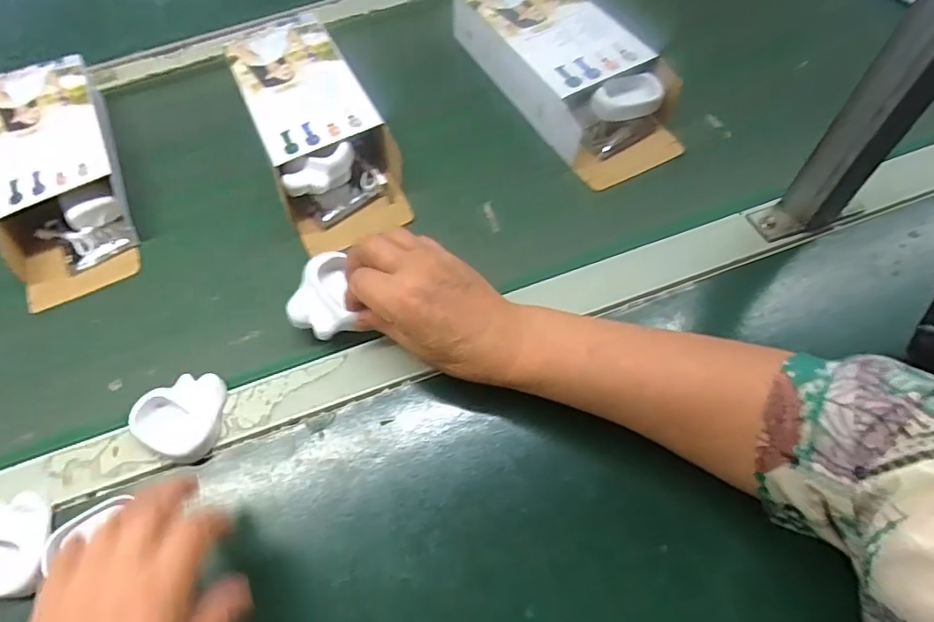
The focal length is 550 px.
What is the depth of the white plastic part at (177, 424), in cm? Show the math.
Edge pixels: (128, 418), (222, 418)
Real size ≈ 6.7 cm
Size in pixels = 222 - 128 = 94 px
Distance = focal length * real size / size in pixels = 550 * 6.7 / 94 = 39.2 cm
